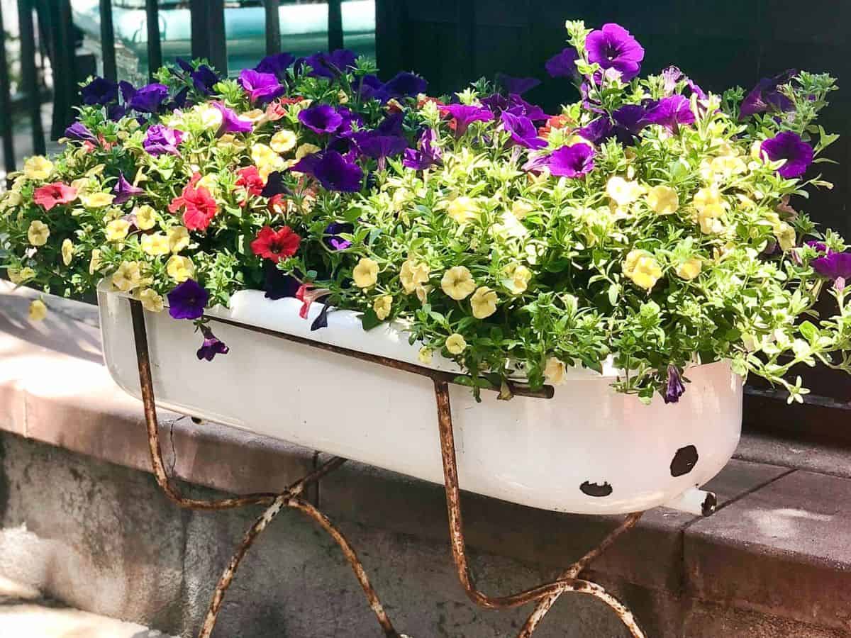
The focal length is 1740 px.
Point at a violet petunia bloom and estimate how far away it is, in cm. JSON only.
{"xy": [615, 50], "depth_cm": 192.4}
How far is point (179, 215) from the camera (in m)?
2.045
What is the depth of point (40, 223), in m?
2.135
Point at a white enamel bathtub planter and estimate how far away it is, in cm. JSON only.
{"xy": [400, 408], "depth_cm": 197.3}
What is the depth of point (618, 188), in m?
1.785
